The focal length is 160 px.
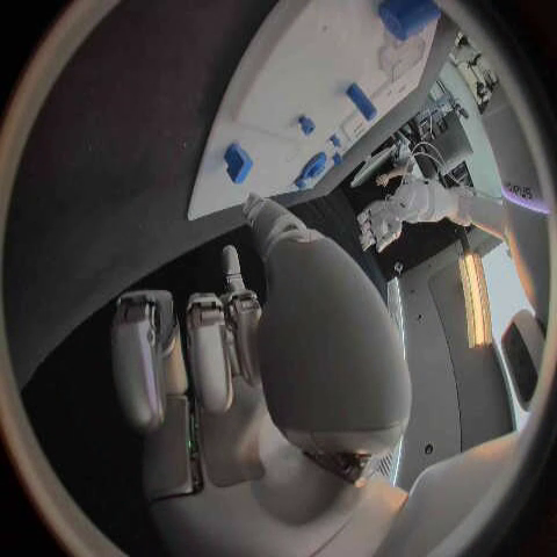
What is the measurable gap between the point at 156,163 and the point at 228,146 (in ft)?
0.208

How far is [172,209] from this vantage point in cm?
14.3

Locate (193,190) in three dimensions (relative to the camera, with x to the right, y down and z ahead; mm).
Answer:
(-84, -73, 141)

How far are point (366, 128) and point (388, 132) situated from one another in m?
0.323

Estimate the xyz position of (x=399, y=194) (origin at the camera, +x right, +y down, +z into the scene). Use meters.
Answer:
(0.365, -0.196, 0.342)

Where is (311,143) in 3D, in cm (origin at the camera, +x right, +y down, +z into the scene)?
(5.9, -17.0, 20.8)

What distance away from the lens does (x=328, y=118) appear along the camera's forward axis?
0.542 feet

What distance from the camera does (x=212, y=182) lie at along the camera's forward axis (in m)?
0.148

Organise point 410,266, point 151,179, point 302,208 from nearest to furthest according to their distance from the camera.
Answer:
point 151,179 → point 302,208 → point 410,266

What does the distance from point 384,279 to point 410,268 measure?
0.580m

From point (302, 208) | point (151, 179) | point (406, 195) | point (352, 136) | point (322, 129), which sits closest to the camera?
point (151, 179)

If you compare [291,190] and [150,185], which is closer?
[150,185]

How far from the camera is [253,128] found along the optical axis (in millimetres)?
118

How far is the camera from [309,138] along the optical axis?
177mm

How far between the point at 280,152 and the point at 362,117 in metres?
0.185

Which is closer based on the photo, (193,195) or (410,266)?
(193,195)

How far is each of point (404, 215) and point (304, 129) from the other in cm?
39.3

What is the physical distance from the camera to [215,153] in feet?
0.382

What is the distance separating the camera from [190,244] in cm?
23.9

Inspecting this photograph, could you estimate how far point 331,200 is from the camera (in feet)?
6.051

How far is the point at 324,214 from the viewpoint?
5.117 feet

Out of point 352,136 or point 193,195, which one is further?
point 352,136

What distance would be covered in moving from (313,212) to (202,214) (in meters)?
1.373
